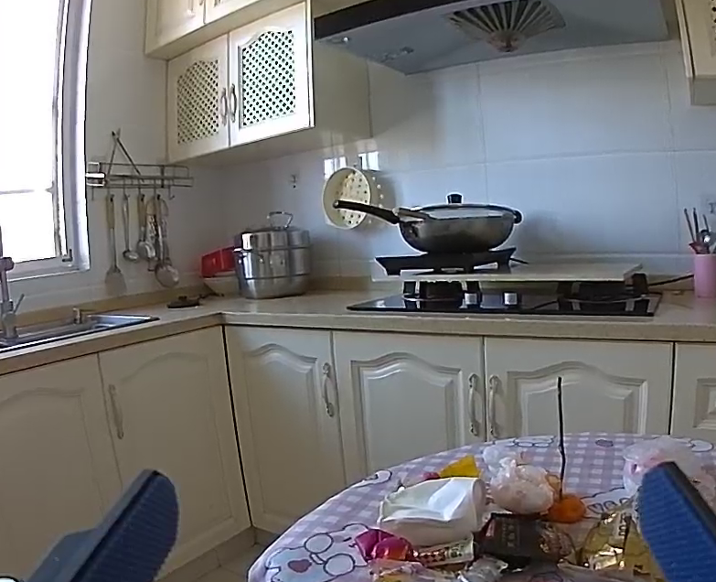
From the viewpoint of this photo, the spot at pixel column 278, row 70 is 68.3 inches away.
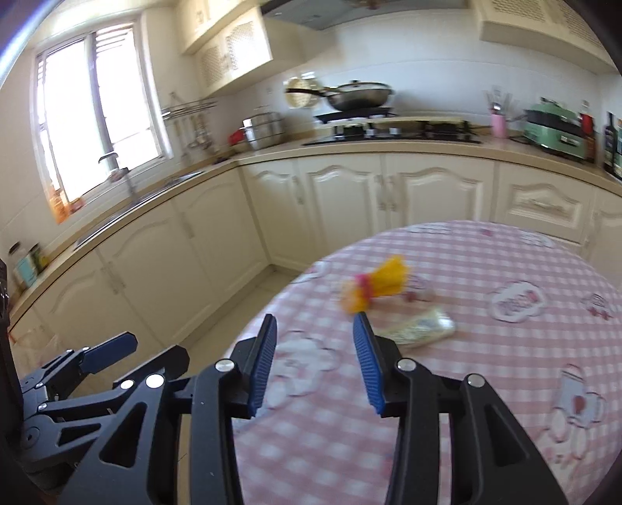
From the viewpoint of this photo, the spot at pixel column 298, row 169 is 39.3 inches away.
